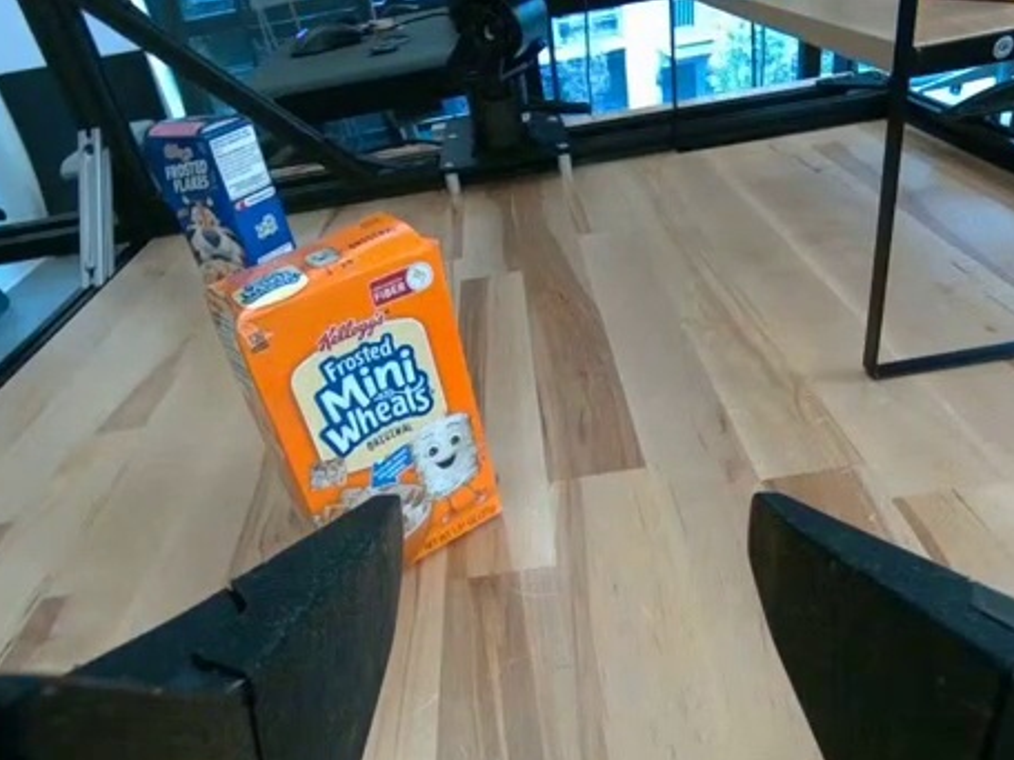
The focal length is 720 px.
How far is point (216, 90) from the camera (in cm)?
64.4
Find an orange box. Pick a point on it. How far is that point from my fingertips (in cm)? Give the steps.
Where the fingertips would meet: at (587, 522), depth ≈ 10.9 cm
Orange box: at (336, 327), depth ≈ 23.6 cm
Forward = object depth - fingertip depth = 23.6 - 10.9 = 12.7 cm
Right of the fingertips ≈ -7.0 cm
Down from the fingertips ≈ -4.2 cm
Distance = sqrt(forward^2 + right^2 + down^2) = sqrt(12.7^2 + (-7.0)^2 + (-4.2)^2) = 15.1 cm
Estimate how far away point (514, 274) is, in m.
0.51
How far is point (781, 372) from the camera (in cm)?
36.3
